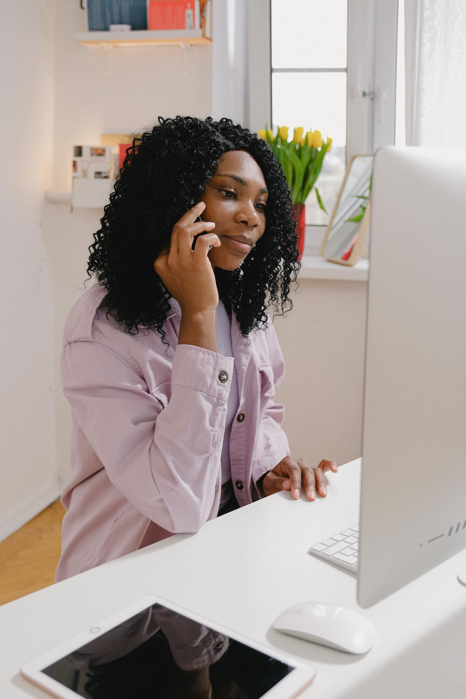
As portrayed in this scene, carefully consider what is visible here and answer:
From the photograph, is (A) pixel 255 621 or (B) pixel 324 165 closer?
(A) pixel 255 621

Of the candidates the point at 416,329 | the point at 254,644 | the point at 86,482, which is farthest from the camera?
the point at 86,482

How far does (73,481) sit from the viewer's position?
3.72 ft

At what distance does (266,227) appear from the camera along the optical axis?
136 cm

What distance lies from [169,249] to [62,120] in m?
1.69

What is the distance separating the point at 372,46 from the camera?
2.47 m

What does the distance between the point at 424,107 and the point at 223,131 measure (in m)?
1.11

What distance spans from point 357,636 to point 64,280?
2.20 metres

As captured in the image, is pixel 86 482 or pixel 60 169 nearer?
pixel 86 482

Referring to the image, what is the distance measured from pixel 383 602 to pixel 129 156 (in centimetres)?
86

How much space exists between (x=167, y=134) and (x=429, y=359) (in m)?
0.77

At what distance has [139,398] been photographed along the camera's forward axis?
1.03m

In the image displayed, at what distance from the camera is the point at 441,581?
82cm

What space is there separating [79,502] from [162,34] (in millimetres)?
1769

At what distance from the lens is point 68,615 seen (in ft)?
2.41

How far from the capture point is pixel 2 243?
7.55 ft

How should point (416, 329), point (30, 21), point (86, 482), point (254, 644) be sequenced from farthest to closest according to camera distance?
1. point (30, 21)
2. point (86, 482)
3. point (254, 644)
4. point (416, 329)

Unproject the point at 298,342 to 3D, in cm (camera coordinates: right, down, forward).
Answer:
(24, -2, 243)

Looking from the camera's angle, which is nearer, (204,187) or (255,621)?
(255,621)

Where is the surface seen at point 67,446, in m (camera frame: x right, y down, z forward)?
(-0.68, 0.40, 2.71)

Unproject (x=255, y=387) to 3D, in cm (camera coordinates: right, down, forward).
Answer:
(4, 8, 131)

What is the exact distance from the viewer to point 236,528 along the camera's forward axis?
0.97 meters

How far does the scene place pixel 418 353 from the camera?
56cm
